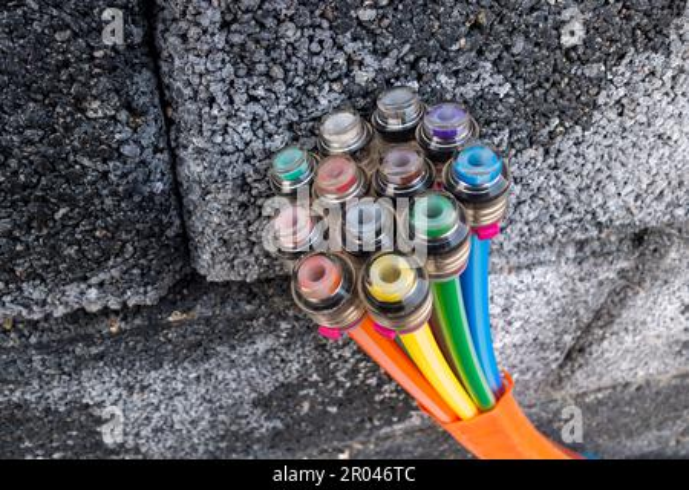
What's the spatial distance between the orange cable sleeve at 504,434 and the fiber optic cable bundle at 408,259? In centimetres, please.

9.8 centimeters.

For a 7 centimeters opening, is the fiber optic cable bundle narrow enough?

Yes.

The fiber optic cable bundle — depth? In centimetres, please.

22.7 centimeters.

